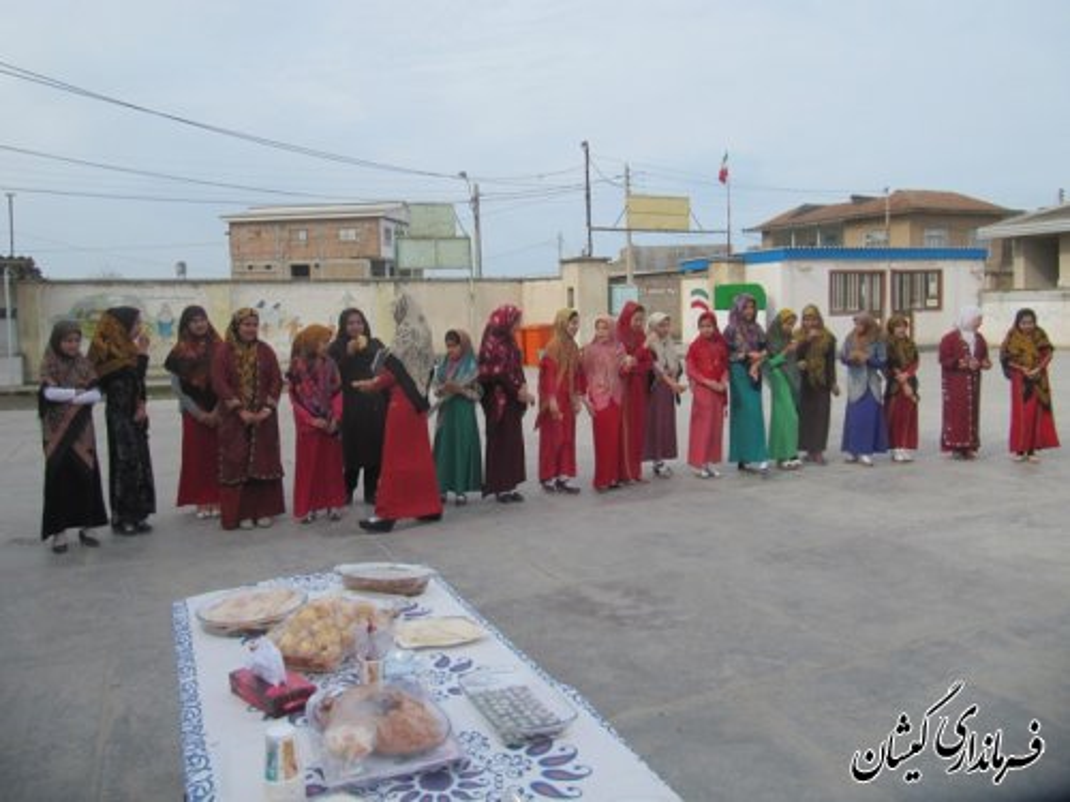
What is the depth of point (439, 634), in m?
2.574
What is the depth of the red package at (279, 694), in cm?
217.6
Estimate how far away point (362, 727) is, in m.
1.938
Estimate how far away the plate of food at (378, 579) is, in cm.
294.9
